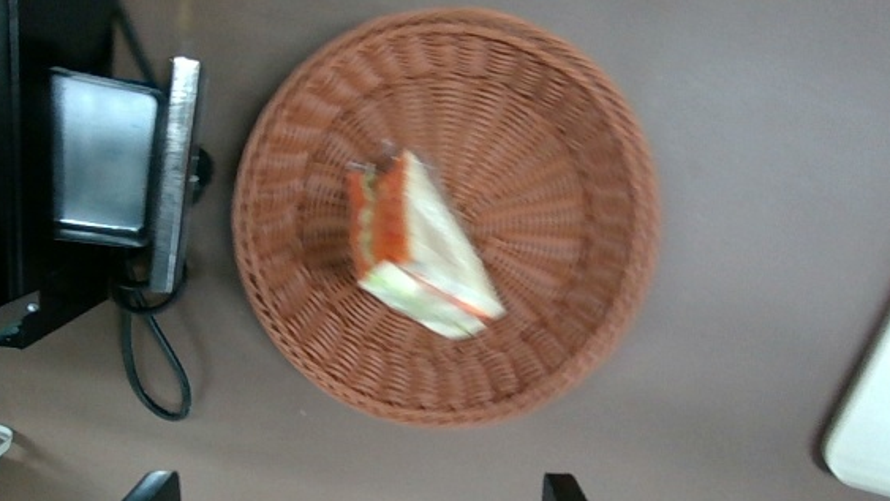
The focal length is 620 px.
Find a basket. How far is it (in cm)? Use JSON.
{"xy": [566, 214], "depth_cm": 46.0}
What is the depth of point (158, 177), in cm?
39.6
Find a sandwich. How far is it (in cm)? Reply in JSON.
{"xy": [414, 247], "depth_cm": 35.4}
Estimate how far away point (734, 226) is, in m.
0.475
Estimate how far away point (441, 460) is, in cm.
53.3
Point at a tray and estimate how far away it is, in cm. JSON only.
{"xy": [876, 419], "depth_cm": 51.2}
